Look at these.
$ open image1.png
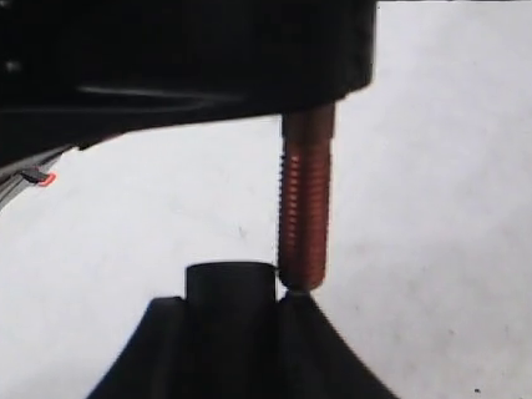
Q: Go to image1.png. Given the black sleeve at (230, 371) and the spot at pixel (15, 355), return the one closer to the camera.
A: black sleeve at (230, 371)
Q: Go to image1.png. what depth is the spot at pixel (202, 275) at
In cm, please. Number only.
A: 11.3
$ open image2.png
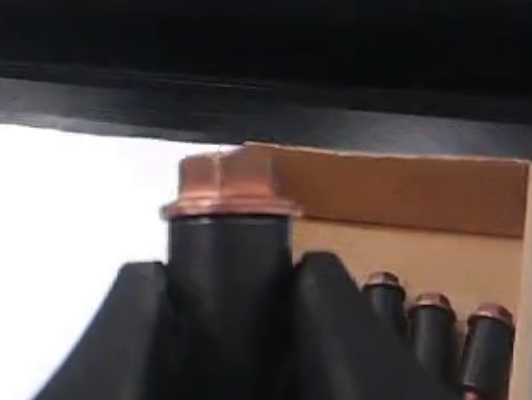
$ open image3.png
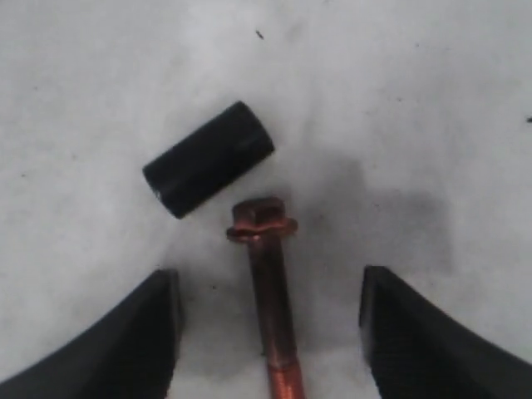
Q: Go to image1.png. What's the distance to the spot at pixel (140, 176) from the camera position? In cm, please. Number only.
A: 59.4
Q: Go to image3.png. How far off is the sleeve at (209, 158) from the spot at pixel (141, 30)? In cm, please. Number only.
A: 4.4
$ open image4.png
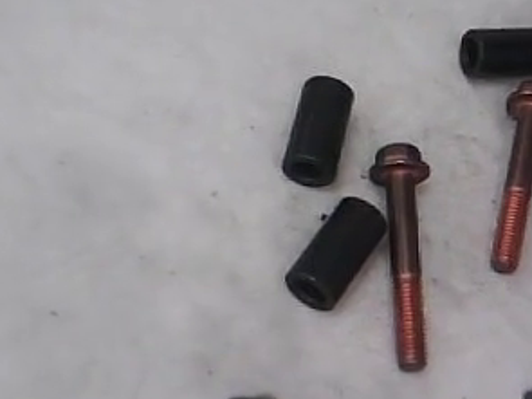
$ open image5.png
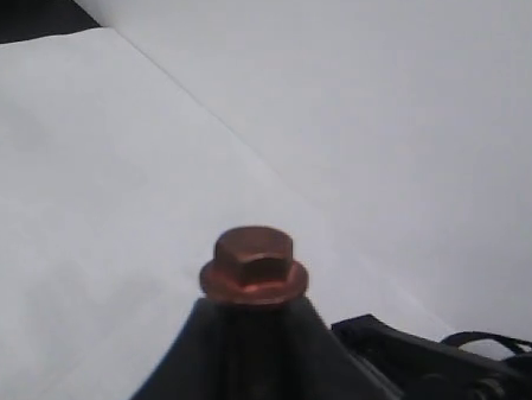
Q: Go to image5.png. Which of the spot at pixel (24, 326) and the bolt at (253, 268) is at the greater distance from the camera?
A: spot at pixel (24, 326)
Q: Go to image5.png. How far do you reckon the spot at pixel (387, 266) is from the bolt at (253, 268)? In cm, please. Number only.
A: 57.6
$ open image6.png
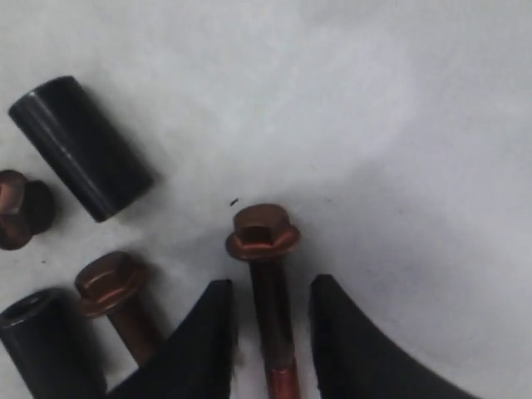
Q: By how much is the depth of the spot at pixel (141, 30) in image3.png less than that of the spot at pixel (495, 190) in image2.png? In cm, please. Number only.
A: 30.7
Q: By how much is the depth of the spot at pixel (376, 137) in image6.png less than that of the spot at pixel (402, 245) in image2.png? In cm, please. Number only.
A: 32.8
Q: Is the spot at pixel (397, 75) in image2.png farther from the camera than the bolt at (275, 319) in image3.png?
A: Yes
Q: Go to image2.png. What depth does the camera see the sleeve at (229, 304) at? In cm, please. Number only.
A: 11.2
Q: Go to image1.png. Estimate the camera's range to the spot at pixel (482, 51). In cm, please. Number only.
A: 49.7
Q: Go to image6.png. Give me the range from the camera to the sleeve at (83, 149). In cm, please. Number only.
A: 10.0
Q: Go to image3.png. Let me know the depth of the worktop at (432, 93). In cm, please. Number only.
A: 12.9
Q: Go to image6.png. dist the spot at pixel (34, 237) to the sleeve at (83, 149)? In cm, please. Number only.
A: 3.8
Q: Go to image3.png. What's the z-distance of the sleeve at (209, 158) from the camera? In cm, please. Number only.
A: 10.8
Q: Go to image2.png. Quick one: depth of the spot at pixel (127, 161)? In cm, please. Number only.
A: 53.6
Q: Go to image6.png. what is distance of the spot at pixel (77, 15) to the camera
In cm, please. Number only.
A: 10.7
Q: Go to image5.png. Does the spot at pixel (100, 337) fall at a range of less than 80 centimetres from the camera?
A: Yes
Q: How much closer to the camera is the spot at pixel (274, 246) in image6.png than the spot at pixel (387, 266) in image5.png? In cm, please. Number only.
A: 55.1
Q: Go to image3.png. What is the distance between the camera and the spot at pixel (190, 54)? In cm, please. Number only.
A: 12.0
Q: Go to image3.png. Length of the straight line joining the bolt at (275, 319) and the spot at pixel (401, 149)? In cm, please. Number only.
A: 6.4
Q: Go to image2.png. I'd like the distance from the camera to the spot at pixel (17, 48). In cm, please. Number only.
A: 67.3
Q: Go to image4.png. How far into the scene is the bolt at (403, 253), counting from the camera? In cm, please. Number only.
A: 27.3
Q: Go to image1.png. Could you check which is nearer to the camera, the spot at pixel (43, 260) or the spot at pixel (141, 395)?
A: spot at pixel (141, 395)
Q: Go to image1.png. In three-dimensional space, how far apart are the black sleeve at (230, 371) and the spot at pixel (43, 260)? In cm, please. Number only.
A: 51.3
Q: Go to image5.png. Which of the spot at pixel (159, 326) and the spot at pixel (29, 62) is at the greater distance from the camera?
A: spot at pixel (29, 62)
